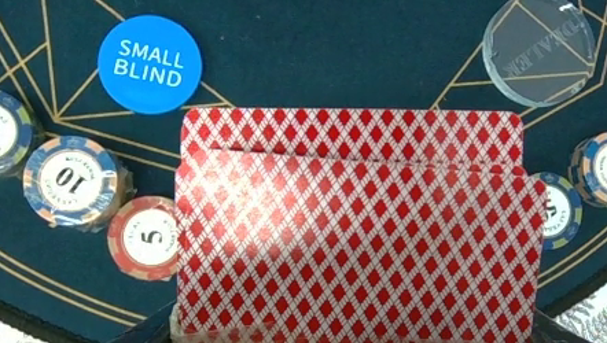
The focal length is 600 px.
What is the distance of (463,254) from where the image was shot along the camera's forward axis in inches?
4.03

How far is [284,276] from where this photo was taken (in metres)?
0.104

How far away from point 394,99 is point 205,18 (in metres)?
0.107

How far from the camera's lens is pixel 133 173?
30.5 cm

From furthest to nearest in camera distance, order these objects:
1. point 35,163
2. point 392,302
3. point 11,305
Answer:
point 11,305 > point 35,163 > point 392,302

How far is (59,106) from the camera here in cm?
30.8

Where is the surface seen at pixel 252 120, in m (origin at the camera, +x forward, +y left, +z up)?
(0.111, 0.009, 0.009)

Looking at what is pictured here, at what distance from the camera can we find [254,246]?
0.104m

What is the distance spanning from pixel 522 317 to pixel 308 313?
0.125 ft

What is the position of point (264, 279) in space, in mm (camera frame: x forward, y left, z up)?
(104, 7, -19)

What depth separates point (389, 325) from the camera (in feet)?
0.337

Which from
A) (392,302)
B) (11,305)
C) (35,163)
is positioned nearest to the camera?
(392,302)

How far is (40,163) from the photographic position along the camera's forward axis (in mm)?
271

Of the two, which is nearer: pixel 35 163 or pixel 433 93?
pixel 35 163

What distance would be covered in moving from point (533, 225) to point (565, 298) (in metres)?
0.245

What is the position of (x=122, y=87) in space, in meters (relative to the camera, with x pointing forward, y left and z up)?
(0.307, 0.089, 0.041)

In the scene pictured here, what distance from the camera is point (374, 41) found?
32.5 centimetres

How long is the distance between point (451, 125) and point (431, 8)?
0.238m

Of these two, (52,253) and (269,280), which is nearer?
(269,280)

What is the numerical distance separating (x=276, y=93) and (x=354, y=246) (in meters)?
0.221

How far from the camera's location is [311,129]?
0.363ft

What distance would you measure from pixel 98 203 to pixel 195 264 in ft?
0.594
